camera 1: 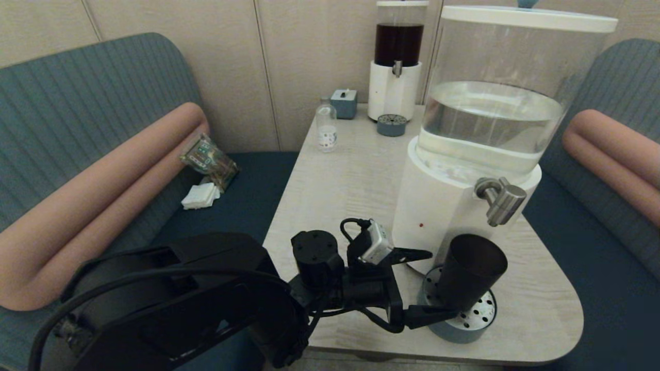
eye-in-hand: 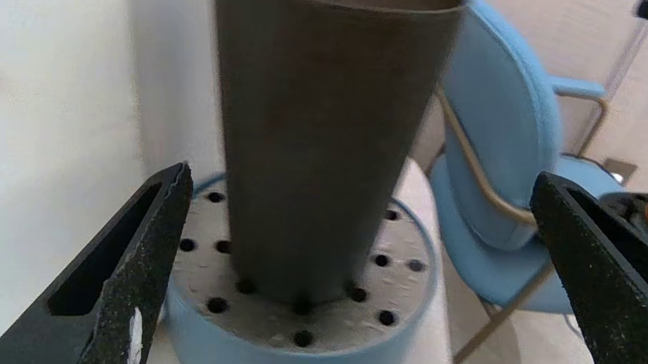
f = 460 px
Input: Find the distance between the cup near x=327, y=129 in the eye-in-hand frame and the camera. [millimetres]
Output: around 128 millimetres
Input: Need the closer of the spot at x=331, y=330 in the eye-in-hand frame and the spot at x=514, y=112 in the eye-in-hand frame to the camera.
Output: the spot at x=331, y=330 in the eye-in-hand frame
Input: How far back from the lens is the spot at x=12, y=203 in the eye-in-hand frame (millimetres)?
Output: around 127 millimetres
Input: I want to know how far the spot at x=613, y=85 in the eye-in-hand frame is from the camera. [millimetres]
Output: around 1162 millimetres
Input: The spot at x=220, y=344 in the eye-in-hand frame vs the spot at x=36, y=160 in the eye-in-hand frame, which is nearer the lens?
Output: the spot at x=36, y=160 in the eye-in-hand frame
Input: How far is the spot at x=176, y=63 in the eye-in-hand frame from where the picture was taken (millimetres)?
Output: around 172 millimetres
